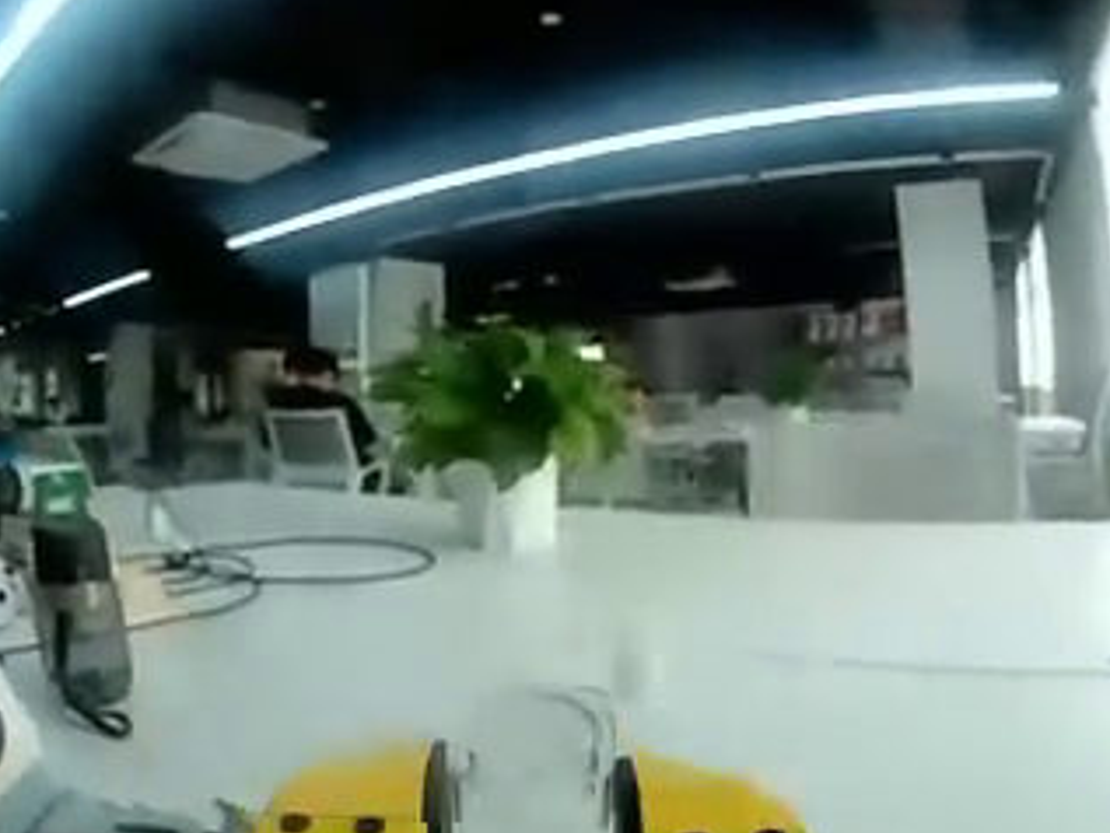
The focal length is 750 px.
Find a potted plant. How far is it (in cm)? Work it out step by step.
Pixel: (505, 407)
Edges: (443, 478), (580, 354)
Span in the image = √((580 - 443)² + (478 - 354)²) = 185 px
Actual span ≈ 25.0 cm
Distance = focal length × actual span / span in the image = 750 × 25.0 / 185 = 101.4 cm
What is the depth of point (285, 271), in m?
5.197
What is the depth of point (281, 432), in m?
3.415
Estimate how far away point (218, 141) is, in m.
3.760
